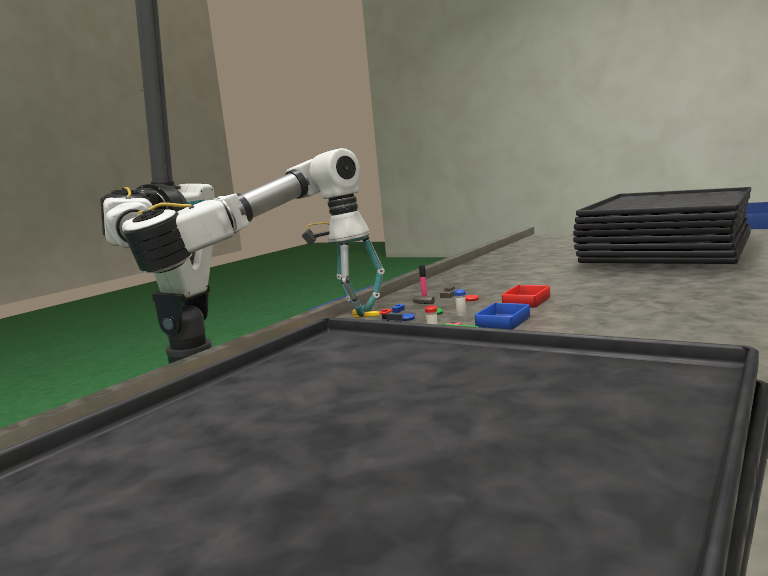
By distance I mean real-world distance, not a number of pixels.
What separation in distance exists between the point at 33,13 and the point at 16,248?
2.94 meters

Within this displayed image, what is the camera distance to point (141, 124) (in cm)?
909.8

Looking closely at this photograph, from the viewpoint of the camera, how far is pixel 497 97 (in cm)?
712.9

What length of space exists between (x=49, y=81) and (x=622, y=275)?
8232 mm

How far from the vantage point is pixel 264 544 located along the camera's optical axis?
337mm

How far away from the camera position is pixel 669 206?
2196mm

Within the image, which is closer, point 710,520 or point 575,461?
point 710,520

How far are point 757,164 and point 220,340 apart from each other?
5.17m

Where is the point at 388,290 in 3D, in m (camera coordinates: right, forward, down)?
(0.015, 2.032, 0.008)

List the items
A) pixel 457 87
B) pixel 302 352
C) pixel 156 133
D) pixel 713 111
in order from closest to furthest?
pixel 302 352
pixel 156 133
pixel 713 111
pixel 457 87

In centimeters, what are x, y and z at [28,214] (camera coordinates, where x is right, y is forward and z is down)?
(-443.7, 779.4, -91.7)

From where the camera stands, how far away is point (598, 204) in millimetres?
2419

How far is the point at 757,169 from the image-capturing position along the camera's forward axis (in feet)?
19.41

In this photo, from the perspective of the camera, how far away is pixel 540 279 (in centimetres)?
204.1

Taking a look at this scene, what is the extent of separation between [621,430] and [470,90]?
7.31 meters

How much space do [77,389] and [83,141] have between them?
17.918 feet

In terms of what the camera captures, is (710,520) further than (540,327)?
No

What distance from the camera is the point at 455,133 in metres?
7.50

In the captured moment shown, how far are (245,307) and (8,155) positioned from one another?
13.054ft

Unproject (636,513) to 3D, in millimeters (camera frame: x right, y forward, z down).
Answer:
(134, 332, 120)

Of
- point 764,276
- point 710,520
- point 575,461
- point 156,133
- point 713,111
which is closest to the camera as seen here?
point 710,520

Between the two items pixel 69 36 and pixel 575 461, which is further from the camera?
pixel 69 36

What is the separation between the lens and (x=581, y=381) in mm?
525
